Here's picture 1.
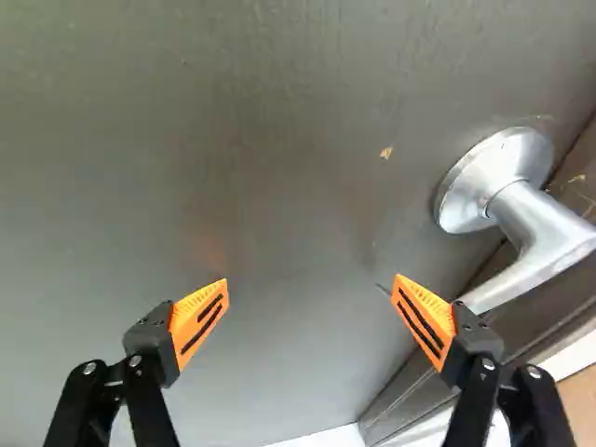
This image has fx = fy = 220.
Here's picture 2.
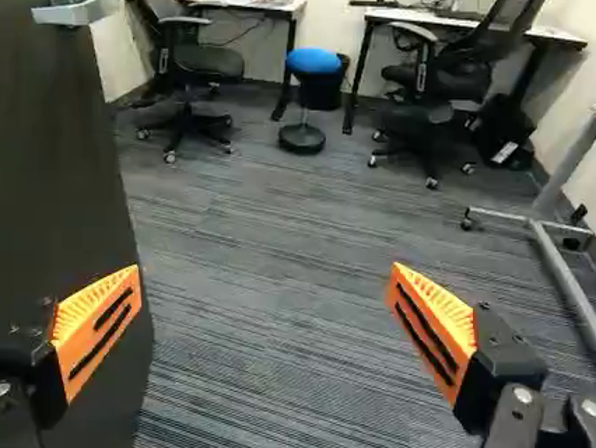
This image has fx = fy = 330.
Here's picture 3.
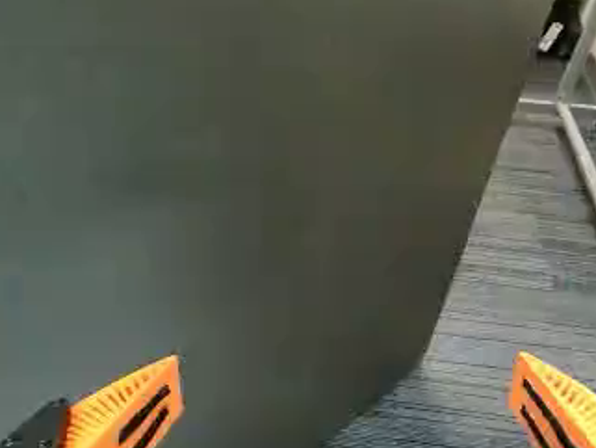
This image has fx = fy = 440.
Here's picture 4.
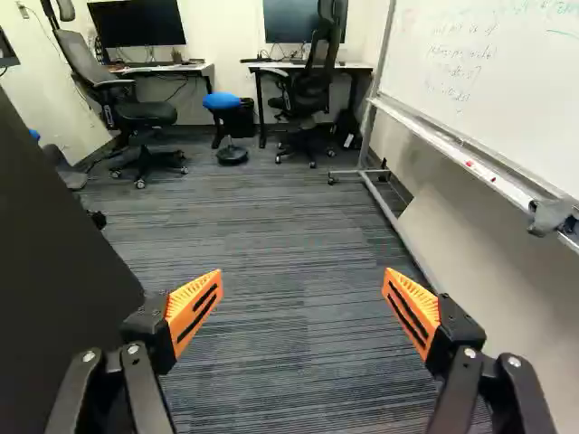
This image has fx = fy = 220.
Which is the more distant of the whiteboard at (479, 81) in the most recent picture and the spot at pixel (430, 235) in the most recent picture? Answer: spot at pixel (430, 235) in the most recent picture
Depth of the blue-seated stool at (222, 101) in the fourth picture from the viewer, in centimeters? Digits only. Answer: 179.3
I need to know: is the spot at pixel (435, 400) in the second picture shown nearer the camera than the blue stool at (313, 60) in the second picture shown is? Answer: Yes
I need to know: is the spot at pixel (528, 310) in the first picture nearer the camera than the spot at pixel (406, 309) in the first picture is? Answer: No
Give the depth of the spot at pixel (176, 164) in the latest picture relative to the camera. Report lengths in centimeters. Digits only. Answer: 211.5
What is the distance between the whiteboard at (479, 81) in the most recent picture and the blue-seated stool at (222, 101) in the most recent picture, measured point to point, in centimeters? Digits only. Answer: 173.3
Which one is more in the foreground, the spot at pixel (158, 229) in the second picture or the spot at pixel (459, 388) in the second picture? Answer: spot at pixel (459, 388) in the second picture
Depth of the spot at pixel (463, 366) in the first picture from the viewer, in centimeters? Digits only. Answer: 10.8
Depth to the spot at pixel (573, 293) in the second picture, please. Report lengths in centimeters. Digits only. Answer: 138.9
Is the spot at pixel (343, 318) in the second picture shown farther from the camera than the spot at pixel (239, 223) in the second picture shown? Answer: No
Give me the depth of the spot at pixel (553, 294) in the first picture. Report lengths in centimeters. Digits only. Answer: 19.0
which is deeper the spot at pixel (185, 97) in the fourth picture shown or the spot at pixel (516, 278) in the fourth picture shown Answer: spot at pixel (185, 97) in the fourth picture shown
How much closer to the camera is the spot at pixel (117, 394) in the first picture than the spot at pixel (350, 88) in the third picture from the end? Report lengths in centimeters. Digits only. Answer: 269.0
